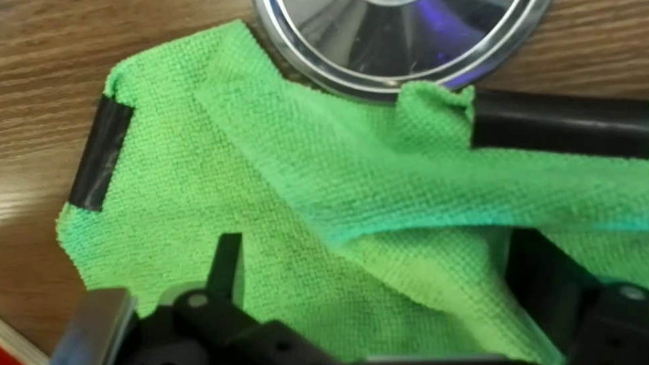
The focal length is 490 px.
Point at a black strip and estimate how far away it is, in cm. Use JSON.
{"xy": [566, 125], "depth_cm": 15.3}
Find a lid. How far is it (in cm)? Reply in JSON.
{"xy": [379, 21], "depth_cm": 17.0}
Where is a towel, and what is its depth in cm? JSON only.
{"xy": [376, 209], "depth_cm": 15.1}
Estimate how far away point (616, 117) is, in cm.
15.1
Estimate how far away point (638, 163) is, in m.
0.15
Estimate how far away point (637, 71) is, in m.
0.16
